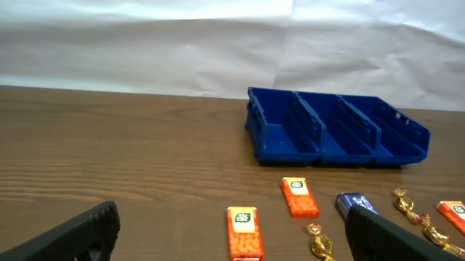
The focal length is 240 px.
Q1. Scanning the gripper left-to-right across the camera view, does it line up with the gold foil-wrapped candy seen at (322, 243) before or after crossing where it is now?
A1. After

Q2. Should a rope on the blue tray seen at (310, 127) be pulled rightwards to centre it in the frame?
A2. No

